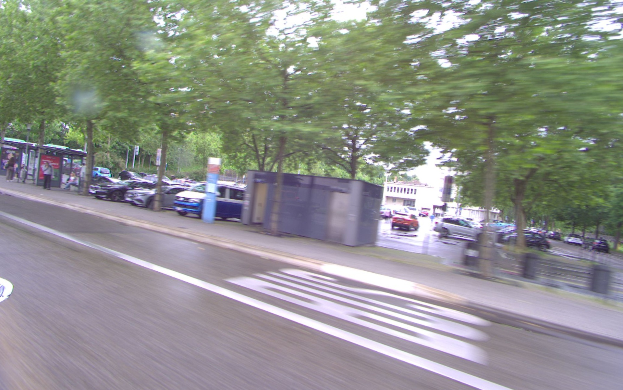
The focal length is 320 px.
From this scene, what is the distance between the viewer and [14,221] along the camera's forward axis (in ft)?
29.1

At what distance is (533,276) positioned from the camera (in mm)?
11495

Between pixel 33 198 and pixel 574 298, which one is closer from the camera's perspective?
pixel 574 298

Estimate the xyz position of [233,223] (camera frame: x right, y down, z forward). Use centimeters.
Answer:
(-417, 99, 1675)

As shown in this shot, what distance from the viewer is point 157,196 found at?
17040 millimetres

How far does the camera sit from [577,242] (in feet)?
152

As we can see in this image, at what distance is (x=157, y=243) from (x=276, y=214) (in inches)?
211

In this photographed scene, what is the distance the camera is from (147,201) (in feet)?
59.1

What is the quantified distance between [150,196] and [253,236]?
980 cm

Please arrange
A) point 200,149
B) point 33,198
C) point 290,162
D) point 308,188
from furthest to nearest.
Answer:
point 200,149 > point 290,162 > point 33,198 > point 308,188

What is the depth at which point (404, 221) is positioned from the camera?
2899 cm

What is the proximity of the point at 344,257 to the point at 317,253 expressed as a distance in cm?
80

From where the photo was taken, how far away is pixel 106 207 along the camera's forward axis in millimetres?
14932

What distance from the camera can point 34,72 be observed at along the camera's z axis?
1706 cm

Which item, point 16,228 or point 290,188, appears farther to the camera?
point 290,188

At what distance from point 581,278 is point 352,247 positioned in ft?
34.7

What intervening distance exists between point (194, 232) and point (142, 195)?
9.57m

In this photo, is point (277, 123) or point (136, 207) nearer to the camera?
point (277, 123)

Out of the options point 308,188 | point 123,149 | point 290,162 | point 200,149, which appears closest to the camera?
point 308,188

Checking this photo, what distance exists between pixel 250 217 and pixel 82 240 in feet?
27.9

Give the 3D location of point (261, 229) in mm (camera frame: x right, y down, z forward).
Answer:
(-2424, 1139, 14953)

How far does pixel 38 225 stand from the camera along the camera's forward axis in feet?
29.4

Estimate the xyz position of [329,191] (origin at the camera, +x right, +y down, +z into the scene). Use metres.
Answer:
(0.69, -0.48, 13.48)
